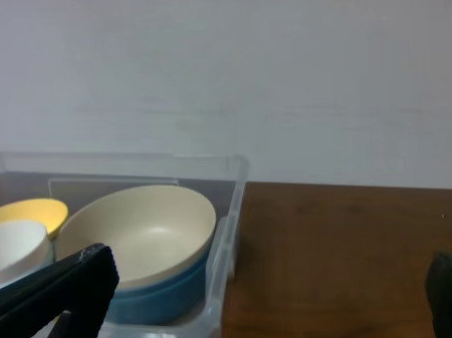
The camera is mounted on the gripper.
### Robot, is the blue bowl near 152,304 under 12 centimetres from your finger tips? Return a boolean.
False

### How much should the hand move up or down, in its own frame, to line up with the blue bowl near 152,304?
18.0 centimetres down

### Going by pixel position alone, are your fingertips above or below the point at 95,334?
Above

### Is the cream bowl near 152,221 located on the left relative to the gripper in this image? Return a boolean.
True

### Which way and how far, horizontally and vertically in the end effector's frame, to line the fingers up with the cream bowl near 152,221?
15.1 centimetres to the left; 18.3 centimetres down

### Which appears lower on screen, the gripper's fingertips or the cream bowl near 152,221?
The gripper's fingertips

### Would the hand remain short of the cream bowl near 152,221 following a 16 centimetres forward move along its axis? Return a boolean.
True

